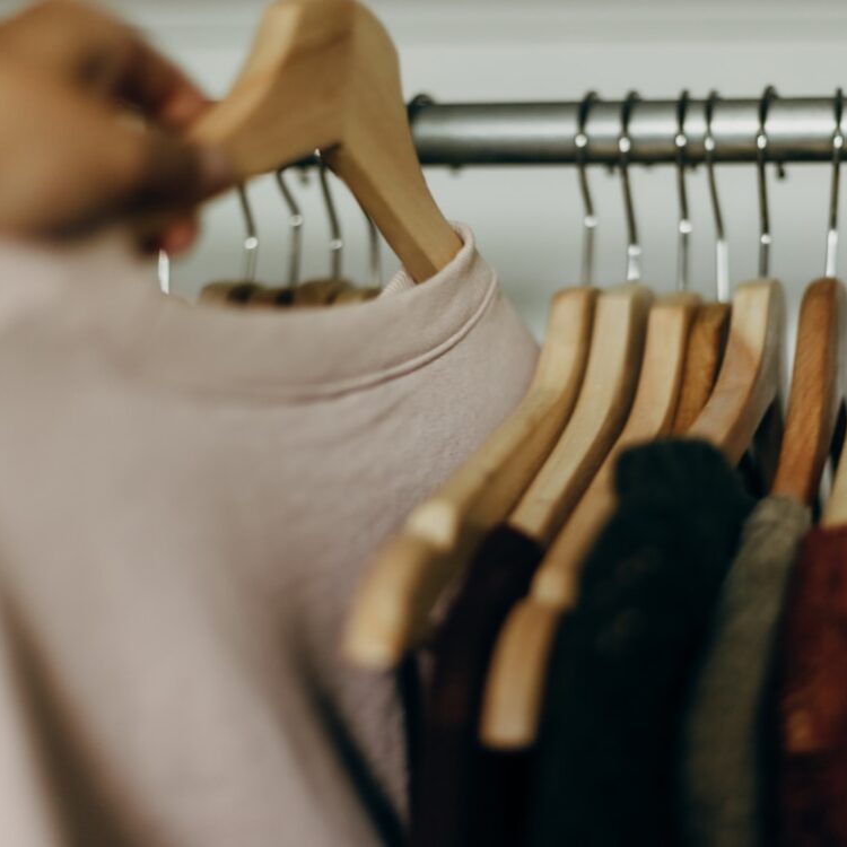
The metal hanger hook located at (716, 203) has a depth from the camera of 625 mm.
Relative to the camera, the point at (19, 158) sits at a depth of 391 mm.
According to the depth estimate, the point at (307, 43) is 481 mm from the camera.
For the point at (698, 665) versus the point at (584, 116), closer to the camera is the point at (698, 665).
